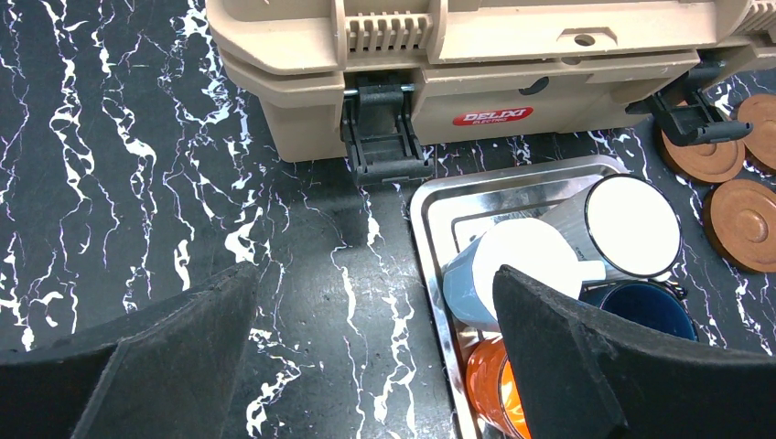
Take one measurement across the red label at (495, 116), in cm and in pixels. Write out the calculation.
True size ≈ 7.7 cm
Opposite edges: (453, 121), (532, 112)
Size in the image = sqrt((532 - 453)^2 + (121 - 112)^2) = 80 px
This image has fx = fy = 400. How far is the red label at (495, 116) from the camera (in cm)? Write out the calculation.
Depth = focal length * true size / size in the image = 400 * 7.7 / 80 = 38.5 cm
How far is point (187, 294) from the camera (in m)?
0.11
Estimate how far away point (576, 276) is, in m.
0.28
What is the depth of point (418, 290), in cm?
37.9
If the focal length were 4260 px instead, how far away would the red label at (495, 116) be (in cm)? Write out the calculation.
Depth = focal length * true size / size in the image = 4260 * 7.7 / 80 = 410.0 cm
